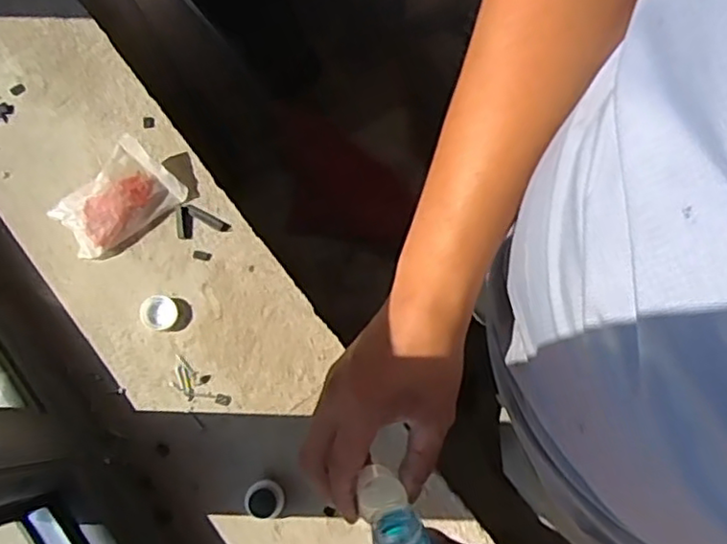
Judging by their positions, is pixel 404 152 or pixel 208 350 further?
pixel 404 152

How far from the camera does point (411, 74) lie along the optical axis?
1.404m

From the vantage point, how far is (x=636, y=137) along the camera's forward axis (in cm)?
23.3

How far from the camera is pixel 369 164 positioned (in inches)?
55.92

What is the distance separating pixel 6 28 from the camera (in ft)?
2.118

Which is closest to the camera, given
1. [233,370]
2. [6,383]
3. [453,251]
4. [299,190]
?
[453,251]

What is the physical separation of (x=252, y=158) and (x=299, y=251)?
0.224 m

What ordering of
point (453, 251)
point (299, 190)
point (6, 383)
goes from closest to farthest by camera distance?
1. point (453, 251)
2. point (6, 383)
3. point (299, 190)

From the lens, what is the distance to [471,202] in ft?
1.262

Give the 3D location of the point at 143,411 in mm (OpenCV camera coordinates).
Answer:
(-194, 123, 575)

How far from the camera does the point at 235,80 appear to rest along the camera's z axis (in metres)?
1.323

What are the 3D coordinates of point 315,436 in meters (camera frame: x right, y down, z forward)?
(-0.030, 0.103, 0.408)

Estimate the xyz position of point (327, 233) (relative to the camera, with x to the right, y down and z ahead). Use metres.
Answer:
(-0.079, -0.085, 1.432)

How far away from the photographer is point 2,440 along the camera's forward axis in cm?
43.3

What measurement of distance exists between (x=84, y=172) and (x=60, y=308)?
12.9 centimetres

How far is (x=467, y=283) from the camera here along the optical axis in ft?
1.290

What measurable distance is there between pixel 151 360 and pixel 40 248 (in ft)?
0.482

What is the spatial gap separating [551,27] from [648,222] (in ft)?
0.578

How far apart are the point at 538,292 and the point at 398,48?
3.908 ft

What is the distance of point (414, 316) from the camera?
0.396 m

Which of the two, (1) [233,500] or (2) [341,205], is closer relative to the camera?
(1) [233,500]

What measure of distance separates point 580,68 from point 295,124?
1051mm

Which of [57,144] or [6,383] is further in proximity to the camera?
[57,144]
